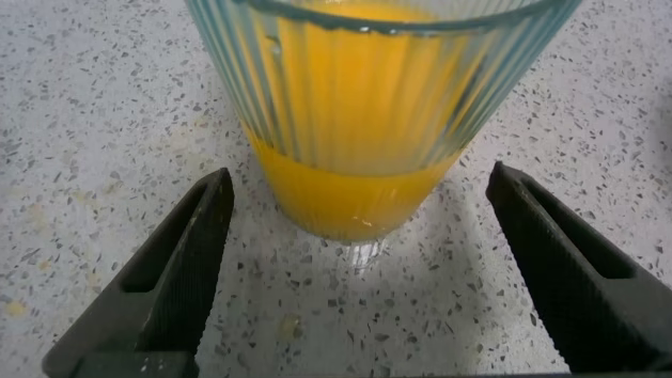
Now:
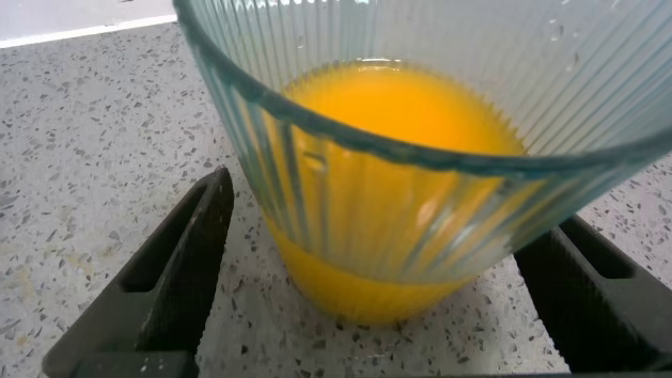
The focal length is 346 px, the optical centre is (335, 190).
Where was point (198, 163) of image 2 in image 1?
[187, 108]
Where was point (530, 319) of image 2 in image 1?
[494, 232]
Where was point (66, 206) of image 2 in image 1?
[68, 151]
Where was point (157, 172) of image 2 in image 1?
[149, 117]
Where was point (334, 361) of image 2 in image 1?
[320, 272]
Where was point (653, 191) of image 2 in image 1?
[615, 118]
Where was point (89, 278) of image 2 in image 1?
[96, 212]
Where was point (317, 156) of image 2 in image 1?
[273, 37]
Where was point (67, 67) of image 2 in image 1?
[50, 20]
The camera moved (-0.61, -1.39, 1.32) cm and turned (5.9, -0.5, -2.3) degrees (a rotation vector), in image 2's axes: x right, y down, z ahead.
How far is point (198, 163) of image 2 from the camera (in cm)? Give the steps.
Same point in image 1: (187, 108)
Lens distortion: small
Without the rotation = (187, 108) rotated by (-5.9, 0.5, 2.3) degrees = (196, 139)
Shift in y = 139 − 163 = -24 px
Pixels from centre = 139 − 190 = -51 px
Depth = (focal length × move down − pixels from centre × move ahead) / shift = (346 × (-1.39) − (-51) × 1.32) / (-24) = (-480.94 − (-67.32)) / (-24) = -413.62 / (-24) = 17.2 cm
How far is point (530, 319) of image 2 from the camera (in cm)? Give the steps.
Same point in image 1: (494, 232)
Lens distortion: small
Without the rotation = (494, 232) rotated by (-5.9, 0.5, 2.3) degrees = (498, 276)
Shift in y = 276 − 319 = -43 px
Pixels from centre = 276 − 190 = 86 px
Depth = (focal length × move down − pixels from centre × move ahead) / shift = (346 × (-1.39) − 86 × 1.32) / (-43) = (-480.94 − 113.52) / (-43) = -594.46 / (-43) = 13.8 cm
